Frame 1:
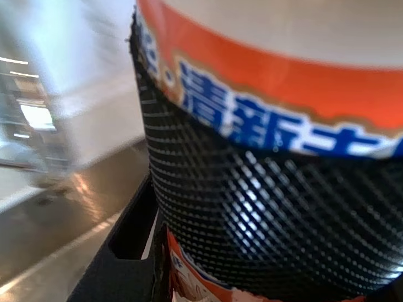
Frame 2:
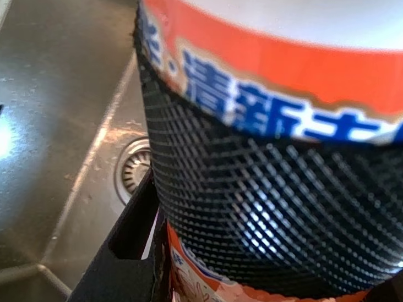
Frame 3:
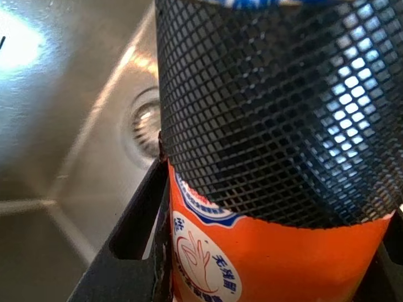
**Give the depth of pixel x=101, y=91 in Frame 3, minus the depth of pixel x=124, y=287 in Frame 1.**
41.4 centimeters.

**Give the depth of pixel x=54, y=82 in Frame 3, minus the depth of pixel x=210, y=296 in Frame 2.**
35.9 centimeters.

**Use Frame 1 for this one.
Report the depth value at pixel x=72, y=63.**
52.3 centimeters.

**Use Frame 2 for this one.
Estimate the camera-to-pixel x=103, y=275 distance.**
8.1 centimeters.

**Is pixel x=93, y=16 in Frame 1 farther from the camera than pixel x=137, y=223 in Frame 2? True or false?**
True.

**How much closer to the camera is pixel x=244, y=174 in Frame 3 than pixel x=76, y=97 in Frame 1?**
49.9 centimeters.

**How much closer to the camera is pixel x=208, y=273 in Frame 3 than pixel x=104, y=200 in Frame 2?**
46.1 centimeters.

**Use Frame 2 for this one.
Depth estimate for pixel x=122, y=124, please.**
53.2 centimeters.

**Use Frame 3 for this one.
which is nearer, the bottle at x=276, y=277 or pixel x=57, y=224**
The bottle at x=276, y=277.

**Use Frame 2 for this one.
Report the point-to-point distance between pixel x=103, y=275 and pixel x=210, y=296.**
2.5 centimeters.

